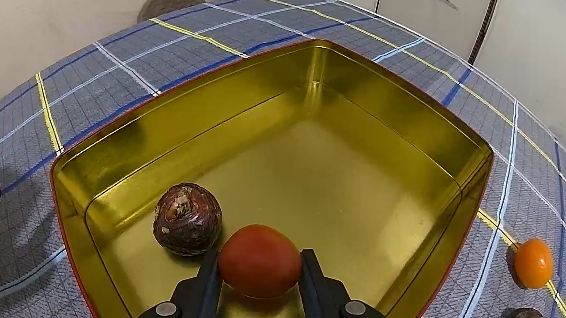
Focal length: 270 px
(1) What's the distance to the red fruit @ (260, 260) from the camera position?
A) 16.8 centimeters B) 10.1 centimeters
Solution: B
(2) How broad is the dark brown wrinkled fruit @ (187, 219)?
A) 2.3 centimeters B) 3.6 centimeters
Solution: B
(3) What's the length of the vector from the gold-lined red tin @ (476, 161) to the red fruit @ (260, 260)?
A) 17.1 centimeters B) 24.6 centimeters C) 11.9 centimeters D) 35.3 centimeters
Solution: A
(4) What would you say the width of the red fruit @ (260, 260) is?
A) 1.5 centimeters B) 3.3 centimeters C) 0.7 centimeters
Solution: B
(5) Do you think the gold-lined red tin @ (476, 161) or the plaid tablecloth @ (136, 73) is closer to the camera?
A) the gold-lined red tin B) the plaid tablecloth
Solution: A
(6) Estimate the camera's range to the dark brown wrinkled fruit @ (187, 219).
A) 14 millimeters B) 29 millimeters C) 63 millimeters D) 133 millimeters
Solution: D
